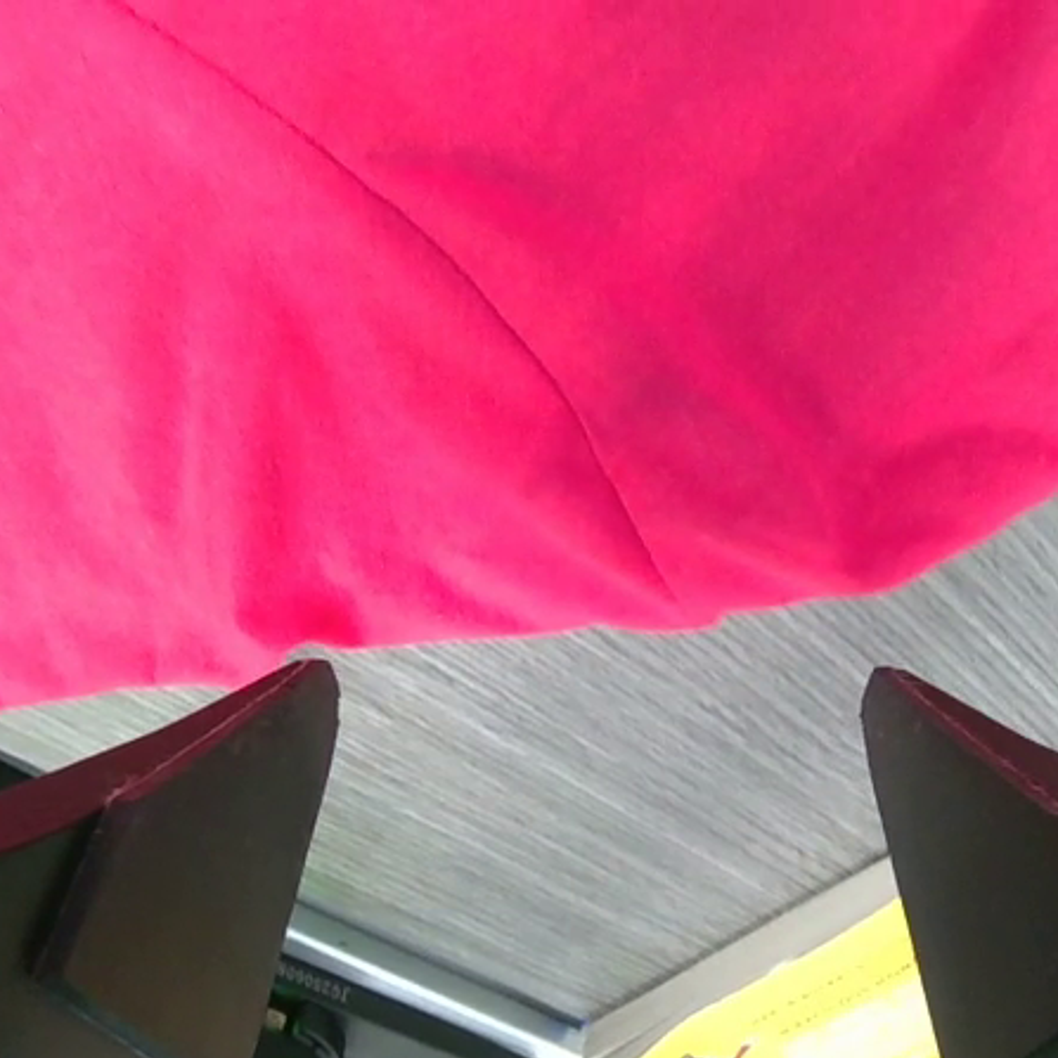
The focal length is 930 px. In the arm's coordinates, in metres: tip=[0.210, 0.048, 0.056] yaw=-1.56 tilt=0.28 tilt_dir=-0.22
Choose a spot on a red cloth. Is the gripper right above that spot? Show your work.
Red cloth: at (332, 320)
Spot straight below the gripper: (585, 544)
Gap right in the picture: about -0.043 m
Gap up in the picture: about 0.044 m
Picture right, in the arm's axes = (cos(yaw), sin(yaw)) = (cos(-1.56), sin(-1.56)) = (0.011, -1.000)
Picture up, in the arm's axes = (-sin(yaw), cos(yaw)) = (1.000, 0.011)
Move = gap right * picture right + gap up * picture up = -0.043 * (0.011, -1.000) + 0.044 * (1.000, 0.011) = (0.044, 0.043) m
Goal = tip + move = (0.210, 0.048) + (0.044, 0.043) = (0.254, 0.091) m
Length of the move = sqrt(0.044^2 + 0.043^2) = 0.062 m
Lined up (within 0.02 m)? 0.062 >= 0.02, so no
